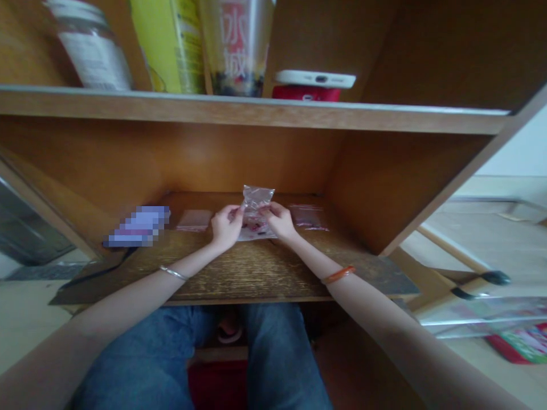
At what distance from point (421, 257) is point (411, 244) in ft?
0.202

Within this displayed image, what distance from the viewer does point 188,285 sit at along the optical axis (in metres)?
0.300

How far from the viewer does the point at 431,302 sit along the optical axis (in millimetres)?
578

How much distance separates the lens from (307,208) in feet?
1.761

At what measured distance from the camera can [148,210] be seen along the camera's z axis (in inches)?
15.99

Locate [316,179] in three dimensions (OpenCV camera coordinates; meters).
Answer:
(0.142, -0.116, 0.639)

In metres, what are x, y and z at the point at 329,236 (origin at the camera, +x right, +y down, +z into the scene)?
(0.139, 0.105, 0.469)

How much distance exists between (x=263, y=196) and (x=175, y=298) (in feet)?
0.960

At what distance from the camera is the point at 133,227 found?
37.4 centimetres

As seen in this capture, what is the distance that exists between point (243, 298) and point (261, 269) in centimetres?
7.2

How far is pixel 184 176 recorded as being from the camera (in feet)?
1.999

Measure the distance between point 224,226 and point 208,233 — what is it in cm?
10.0

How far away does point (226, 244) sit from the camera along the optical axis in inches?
13.44

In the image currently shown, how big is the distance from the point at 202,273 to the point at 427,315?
72.0cm

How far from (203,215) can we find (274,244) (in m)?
0.230

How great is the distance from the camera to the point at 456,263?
1.712 ft

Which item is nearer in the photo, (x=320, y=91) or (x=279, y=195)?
(x=320, y=91)

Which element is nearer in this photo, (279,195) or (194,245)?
(194,245)

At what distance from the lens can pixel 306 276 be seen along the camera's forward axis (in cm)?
34.1

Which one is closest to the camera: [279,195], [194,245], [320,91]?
[320,91]

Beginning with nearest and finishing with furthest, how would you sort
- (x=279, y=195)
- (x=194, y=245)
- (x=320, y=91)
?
1. (x=320, y=91)
2. (x=194, y=245)
3. (x=279, y=195)

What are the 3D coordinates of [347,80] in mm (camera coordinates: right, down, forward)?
(72, -164, 190)
